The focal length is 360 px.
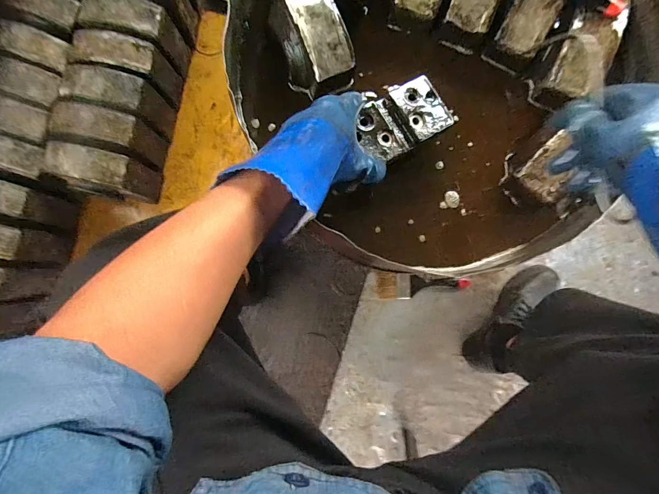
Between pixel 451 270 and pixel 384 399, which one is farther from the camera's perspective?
pixel 384 399

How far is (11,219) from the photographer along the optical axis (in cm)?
67.6

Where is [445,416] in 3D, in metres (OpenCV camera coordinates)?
(0.263, 0.386, 0.811)

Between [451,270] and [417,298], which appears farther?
[417,298]

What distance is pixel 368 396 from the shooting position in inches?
31.88

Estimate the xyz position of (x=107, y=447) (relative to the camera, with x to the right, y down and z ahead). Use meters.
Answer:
(-0.114, 0.103, 0.183)

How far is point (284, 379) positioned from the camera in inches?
31.92

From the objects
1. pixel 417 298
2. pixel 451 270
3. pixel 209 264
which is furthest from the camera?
pixel 417 298

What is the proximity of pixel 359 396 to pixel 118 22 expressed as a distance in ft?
2.99

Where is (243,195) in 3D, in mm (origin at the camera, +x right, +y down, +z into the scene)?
(-69, -41, 286)

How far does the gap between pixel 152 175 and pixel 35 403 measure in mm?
709

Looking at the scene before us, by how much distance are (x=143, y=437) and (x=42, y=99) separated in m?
0.76

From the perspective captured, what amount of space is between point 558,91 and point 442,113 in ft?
0.56

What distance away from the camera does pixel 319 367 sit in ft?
2.69

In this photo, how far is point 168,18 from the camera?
0.73 m

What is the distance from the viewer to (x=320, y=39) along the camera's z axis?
17.73 inches

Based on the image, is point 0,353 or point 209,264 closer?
point 0,353

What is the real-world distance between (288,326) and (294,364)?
8.8 cm

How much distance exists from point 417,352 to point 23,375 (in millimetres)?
746

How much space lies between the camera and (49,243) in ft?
2.47

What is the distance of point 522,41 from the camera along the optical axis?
48.3 cm

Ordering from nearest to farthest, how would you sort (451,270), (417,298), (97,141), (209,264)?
(209,264)
(451,270)
(97,141)
(417,298)

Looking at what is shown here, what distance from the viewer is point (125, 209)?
2.872ft
